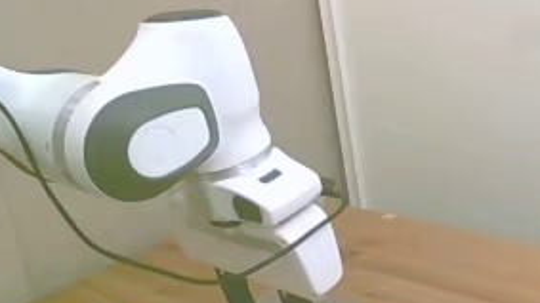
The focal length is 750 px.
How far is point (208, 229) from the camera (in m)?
0.714
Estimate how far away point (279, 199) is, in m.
0.618
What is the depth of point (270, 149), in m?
0.664
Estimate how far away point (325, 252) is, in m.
0.640
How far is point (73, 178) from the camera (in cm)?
56.9
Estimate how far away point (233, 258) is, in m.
0.699
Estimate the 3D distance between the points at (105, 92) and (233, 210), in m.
0.148
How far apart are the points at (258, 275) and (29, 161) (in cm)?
21.8
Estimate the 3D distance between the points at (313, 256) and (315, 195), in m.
0.051
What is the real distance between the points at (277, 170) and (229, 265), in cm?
12.3
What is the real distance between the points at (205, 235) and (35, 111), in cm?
20.0
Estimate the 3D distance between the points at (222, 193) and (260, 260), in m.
0.079
